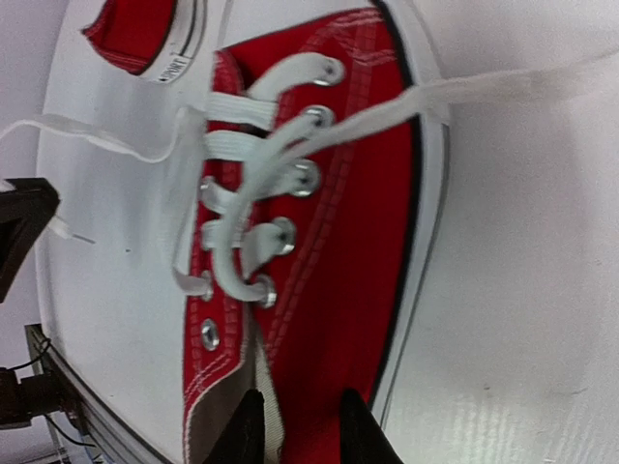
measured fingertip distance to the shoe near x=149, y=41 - 205 millimetres
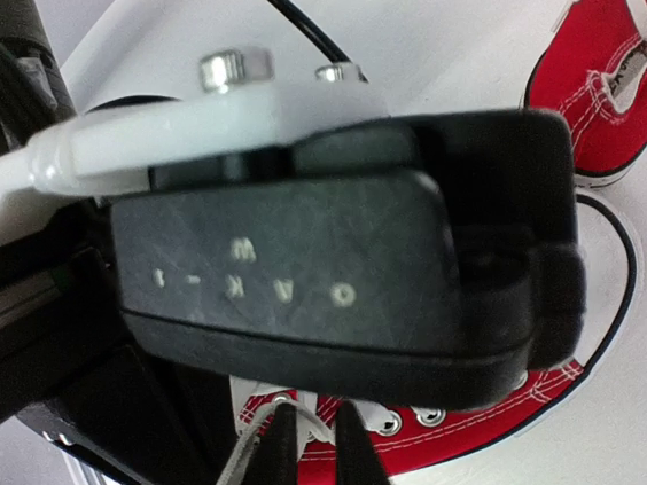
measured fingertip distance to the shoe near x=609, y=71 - 151 millimetres
